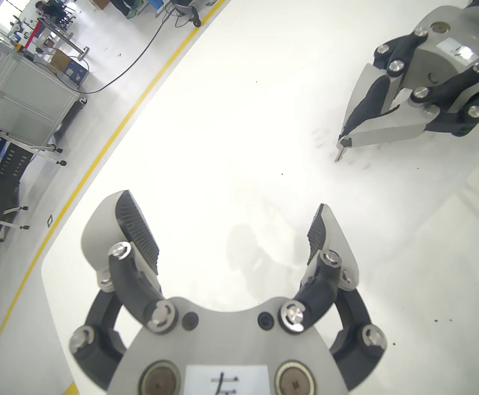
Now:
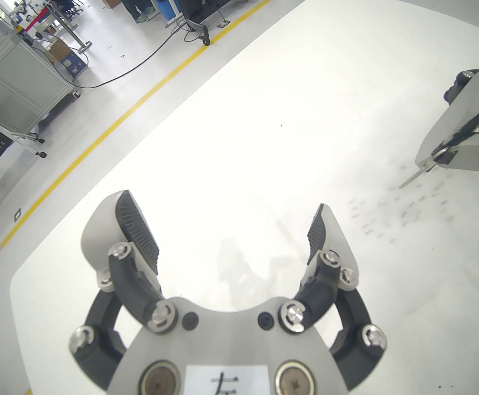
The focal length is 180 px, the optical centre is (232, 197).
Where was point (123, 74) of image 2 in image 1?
[122, 72]
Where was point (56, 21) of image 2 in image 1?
[52, 33]
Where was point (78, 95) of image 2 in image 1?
[84, 101]
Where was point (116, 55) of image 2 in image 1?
[113, 55]
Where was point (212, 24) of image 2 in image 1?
[201, 4]
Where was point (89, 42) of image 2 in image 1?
[87, 48]
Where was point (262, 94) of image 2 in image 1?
[237, 53]
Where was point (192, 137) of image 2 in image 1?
[175, 110]
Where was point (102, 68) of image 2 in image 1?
[102, 71]
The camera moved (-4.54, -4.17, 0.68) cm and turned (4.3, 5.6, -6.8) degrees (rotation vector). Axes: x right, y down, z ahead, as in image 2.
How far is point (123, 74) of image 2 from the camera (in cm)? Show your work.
In image 1: (122, 72)
Lens distortion: too large to triangulate
Estimated depth: about 205.6 cm
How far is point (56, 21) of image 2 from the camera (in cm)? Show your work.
In image 1: (52, 33)
Lens distortion: too large to triangulate
Estimated depth: about 297.3 cm
